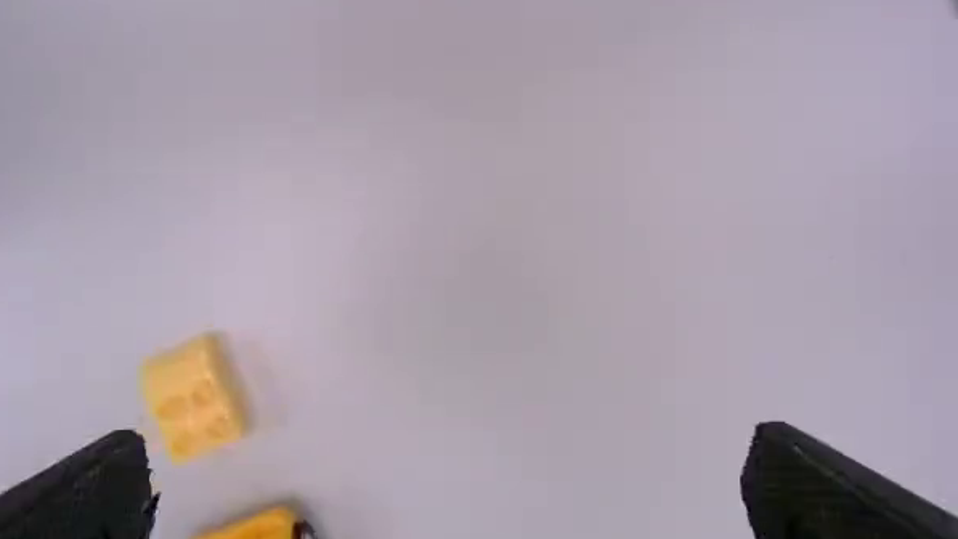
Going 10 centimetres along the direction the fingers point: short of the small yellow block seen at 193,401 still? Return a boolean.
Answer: true
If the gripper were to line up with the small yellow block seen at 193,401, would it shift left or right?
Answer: left
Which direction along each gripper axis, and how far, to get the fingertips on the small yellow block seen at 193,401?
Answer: left 10.9 centimetres, down 10.9 centimetres, forward 13.8 centimetres
